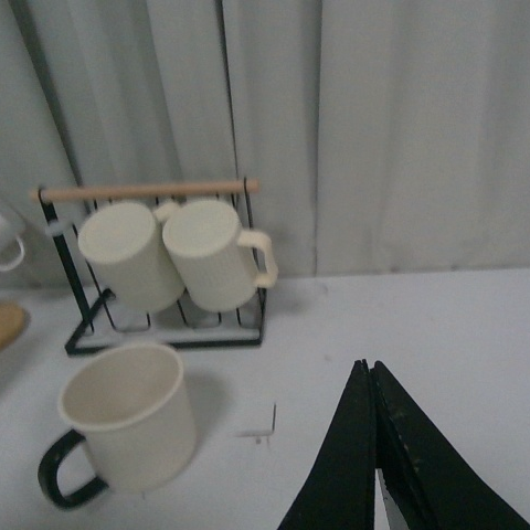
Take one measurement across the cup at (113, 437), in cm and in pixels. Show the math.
True span: about 10.9 cm
Opposite edges: (95, 358), (127, 492)
Apparent span = sqrt((127 - 95)^2 + (492 - 358)^2) = 138 px
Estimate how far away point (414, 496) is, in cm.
6.7
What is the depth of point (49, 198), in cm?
45.7
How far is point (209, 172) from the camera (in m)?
0.515
